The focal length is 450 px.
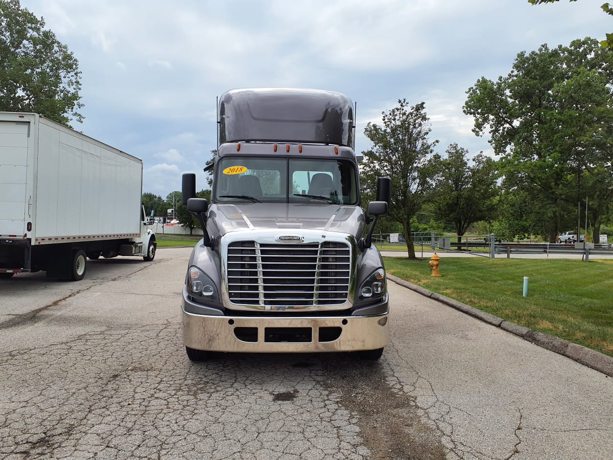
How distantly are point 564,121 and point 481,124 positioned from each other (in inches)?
272

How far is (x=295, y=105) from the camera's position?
6613mm

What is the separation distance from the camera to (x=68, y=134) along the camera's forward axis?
1084 cm

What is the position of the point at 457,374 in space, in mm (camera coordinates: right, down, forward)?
(1585, 1515, 4758)

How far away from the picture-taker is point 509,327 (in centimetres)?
687

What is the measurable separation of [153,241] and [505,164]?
96.5 ft

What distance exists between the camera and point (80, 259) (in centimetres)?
1201

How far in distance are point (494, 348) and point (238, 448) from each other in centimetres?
401

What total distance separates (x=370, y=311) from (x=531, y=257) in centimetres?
2308

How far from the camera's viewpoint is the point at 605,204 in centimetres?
4016

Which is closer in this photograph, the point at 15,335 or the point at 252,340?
the point at 252,340

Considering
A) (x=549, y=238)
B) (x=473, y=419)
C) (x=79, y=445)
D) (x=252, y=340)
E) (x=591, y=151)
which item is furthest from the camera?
(x=549, y=238)

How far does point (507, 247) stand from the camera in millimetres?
26953

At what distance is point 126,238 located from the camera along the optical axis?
51.4ft

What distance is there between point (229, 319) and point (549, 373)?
348 cm

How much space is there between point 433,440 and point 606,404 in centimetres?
195

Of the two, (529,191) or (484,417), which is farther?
(529,191)

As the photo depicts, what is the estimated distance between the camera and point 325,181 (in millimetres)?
6012

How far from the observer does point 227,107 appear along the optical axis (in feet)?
22.4

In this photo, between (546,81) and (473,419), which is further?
(546,81)

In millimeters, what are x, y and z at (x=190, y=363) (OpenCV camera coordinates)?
(-1274, 1465, 4969)

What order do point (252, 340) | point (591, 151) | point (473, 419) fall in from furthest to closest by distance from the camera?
point (591, 151), point (252, 340), point (473, 419)

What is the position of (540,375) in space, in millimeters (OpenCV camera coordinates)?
(2489, 1545, 4816)
